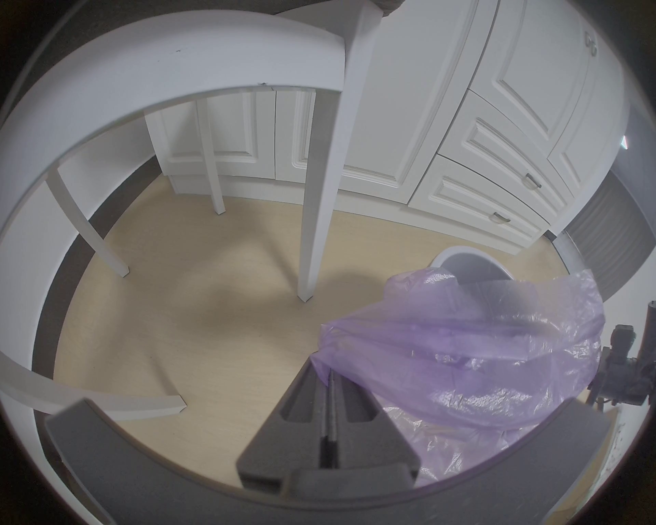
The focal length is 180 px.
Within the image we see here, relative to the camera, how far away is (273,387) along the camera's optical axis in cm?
26.4

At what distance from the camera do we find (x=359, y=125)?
0.336 meters

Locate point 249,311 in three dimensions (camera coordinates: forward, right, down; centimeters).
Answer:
(33.3, -15.8, 9.9)

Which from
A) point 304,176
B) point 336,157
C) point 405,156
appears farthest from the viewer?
point 304,176

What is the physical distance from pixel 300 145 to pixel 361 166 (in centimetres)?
16.5

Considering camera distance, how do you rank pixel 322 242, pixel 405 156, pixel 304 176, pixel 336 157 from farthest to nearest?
pixel 304 176
pixel 405 156
pixel 322 242
pixel 336 157

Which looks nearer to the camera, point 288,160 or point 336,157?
point 336,157

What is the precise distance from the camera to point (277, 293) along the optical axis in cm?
36.7

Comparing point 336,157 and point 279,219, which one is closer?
point 336,157

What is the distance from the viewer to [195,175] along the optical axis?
44.0 cm

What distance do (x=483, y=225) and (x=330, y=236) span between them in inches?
23.21

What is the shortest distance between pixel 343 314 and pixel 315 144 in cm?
31.7

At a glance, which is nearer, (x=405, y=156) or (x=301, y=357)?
(x=301, y=357)

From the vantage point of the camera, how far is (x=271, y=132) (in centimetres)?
35.1

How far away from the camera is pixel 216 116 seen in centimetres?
30.1

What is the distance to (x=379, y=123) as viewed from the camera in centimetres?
32.6

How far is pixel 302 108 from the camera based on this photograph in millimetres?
308

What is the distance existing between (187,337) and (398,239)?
1.988ft

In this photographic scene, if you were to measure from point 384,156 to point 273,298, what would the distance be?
428 mm

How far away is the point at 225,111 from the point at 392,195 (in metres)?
0.490

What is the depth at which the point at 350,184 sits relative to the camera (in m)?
0.464

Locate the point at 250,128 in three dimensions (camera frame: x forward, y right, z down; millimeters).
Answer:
(339, -183, -320)

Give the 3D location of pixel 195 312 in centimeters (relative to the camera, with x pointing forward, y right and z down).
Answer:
(30.6, -27.4, 10.3)
